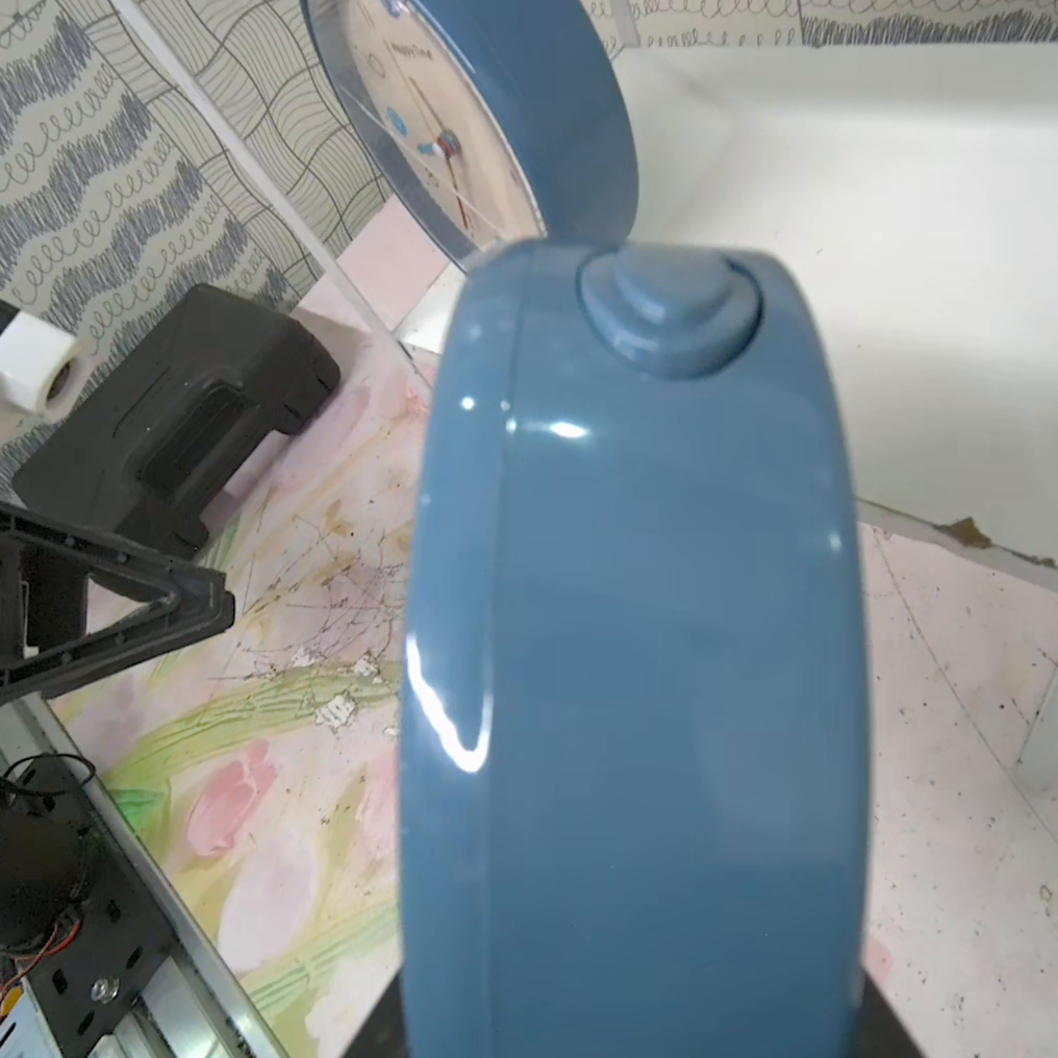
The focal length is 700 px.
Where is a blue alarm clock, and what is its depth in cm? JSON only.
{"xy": [453, 39], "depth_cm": 18.1}
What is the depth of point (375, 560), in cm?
47.9
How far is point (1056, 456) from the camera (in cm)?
18.3
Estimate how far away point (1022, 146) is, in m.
0.239
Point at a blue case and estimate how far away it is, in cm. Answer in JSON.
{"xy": [634, 650], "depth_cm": 5.6}
